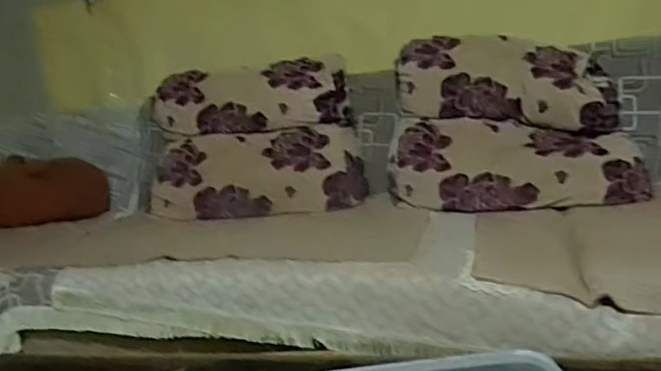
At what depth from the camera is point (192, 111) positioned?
6.228ft

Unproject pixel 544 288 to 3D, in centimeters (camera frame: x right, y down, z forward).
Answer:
(42.8, 20.6, 119.4)

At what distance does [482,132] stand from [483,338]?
715mm

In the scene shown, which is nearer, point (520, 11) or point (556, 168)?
point (556, 168)

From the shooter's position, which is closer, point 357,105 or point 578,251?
point 578,251

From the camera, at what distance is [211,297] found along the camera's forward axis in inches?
52.77

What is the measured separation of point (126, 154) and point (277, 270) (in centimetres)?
108.9

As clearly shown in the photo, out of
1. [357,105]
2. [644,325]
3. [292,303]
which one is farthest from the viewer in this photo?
[357,105]

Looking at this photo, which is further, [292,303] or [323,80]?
[323,80]

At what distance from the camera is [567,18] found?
2.110 metres

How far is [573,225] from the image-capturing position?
4.770ft

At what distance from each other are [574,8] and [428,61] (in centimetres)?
69.6

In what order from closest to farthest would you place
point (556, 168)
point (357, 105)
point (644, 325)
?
point (644, 325), point (556, 168), point (357, 105)

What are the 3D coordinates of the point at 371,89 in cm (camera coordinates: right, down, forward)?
(13.8, -32.4, 201.2)

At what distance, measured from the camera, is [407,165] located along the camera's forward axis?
174.5cm

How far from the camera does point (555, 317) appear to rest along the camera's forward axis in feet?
3.815

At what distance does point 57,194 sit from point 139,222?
34.4 cm

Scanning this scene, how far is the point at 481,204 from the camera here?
1636 mm

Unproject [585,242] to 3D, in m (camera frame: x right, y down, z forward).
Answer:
(0.573, 0.128, 1.343)

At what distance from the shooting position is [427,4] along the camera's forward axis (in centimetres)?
213.0

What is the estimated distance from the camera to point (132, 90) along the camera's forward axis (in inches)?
87.38

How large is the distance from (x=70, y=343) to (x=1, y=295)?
19.8 cm

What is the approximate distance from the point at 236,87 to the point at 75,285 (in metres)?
0.779
